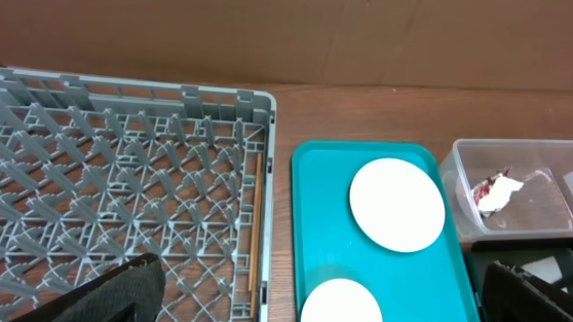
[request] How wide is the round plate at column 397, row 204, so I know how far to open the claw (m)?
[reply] About 0.185 meters.
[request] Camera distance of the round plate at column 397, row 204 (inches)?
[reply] About 25.1 inches.
